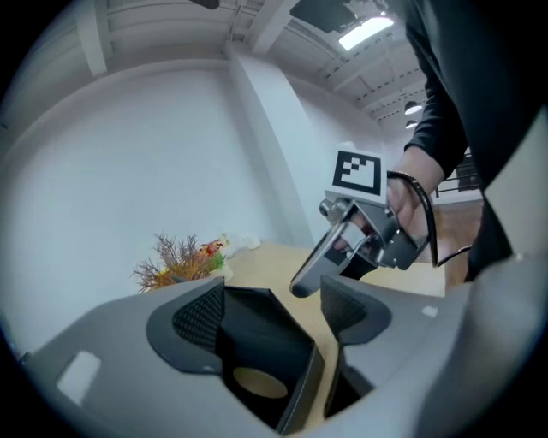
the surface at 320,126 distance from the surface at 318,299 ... 2.182 metres
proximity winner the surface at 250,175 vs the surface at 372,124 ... the surface at 250,175
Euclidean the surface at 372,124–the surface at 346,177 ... 4.925 metres
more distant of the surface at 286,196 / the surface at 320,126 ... the surface at 320,126
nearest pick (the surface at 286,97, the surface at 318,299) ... the surface at 318,299
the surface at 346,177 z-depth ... 0.123 metres
